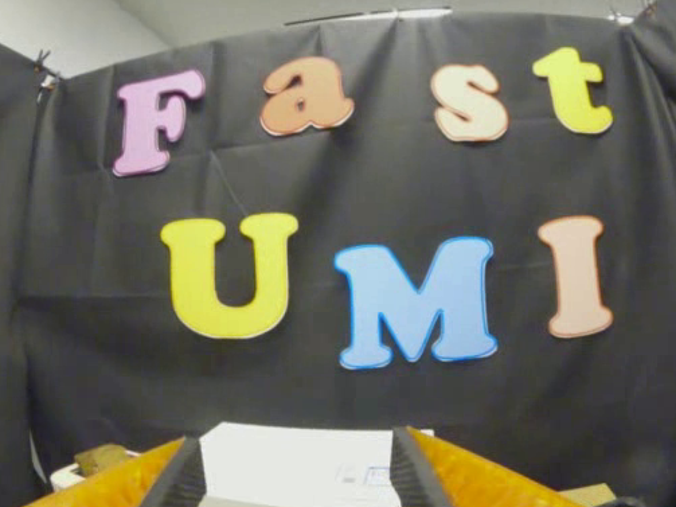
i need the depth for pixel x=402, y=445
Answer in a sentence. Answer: Pixel x=402, y=445 has a depth from the camera of 13.7cm.
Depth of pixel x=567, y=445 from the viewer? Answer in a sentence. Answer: Pixel x=567, y=445 is at a depth of 86.1cm.
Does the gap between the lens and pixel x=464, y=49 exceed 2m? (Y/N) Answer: N
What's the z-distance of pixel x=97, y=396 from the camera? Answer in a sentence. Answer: Along the camera's viewing axis, pixel x=97, y=396 is 100.0cm out.
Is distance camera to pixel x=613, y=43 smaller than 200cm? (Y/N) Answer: Y
